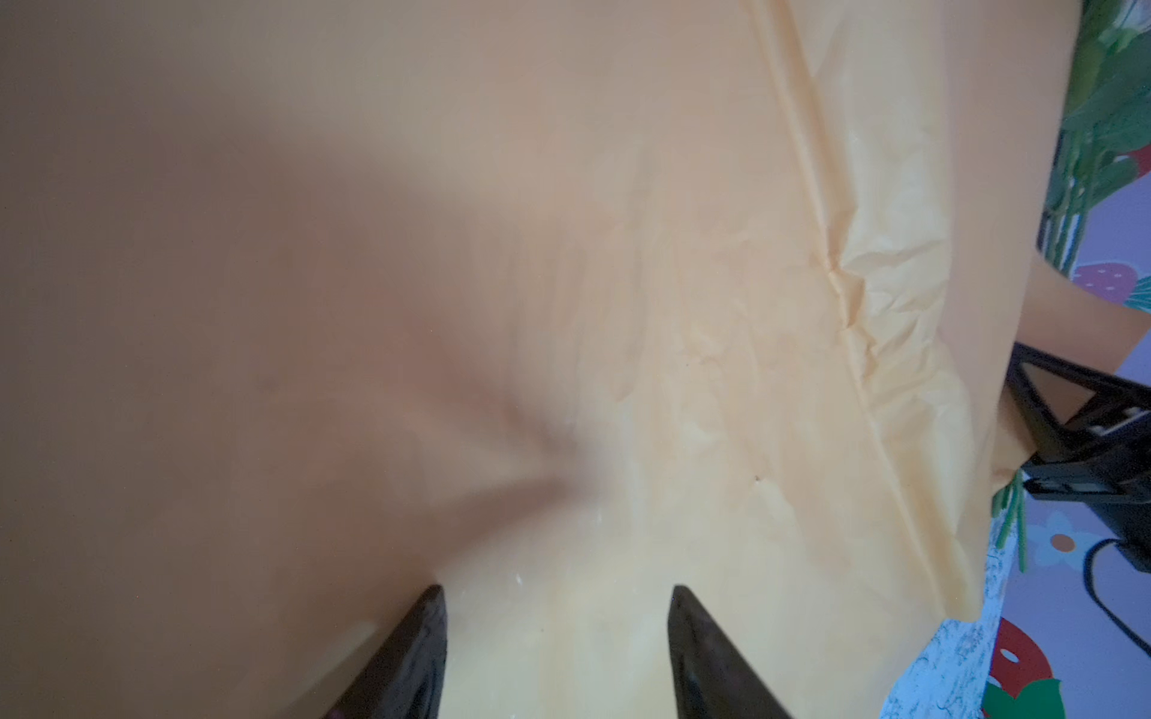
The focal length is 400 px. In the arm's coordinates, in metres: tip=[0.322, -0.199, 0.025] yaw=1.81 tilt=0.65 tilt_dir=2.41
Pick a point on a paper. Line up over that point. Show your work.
Paper: at (477, 295)
Spot straight below the gripper: (523, 570)
Offset right in the image ≈ -0.011 m
Offset up in the image ≈ 0.068 m
Image right, in the arm's axes = (cos(yaw), sin(yaw)) = (cos(1.81), sin(1.81)) = (-0.237, 0.972)
Image up, in the arm's axes = (-sin(yaw), cos(yaw)) = (-0.972, -0.237)
Move = offset right × image right + offset up × image up = -0.011 × (-0.237, 0.972) + 0.068 × (-0.972, -0.237) = (-0.063, -0.027) m
Target = tip + move = (0.322, -0.199) + (-0.063, -0.027) = (0.259, -0.226) m
Length of the move = √((-0.063)² + (-0.027)²) = 0.069 m
Lined up before moving (within 0.02 m)? 0.069 ≥ 0.02, so no
